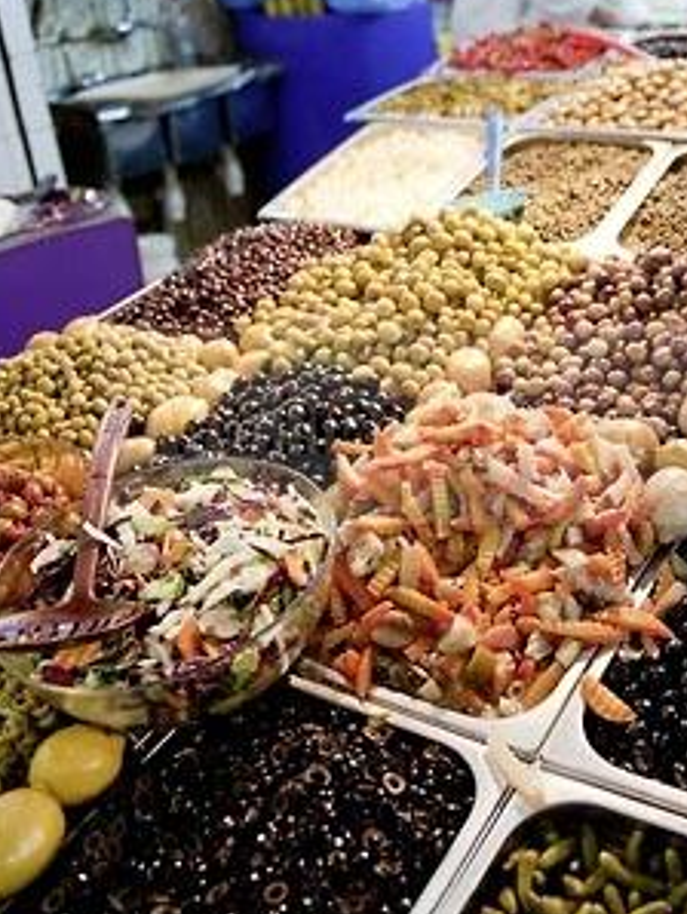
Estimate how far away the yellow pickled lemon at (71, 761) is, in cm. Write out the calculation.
Opposite edges: (29, 765), (123, 765)
Real size: about 12.1 cm
Size in the image = 123 - 29 = 94 px
Focal length: about 1080 px
Distance from the camera = focal length * real size / size in the image = 1080 * 12.1 / 94 = 139.0 cm
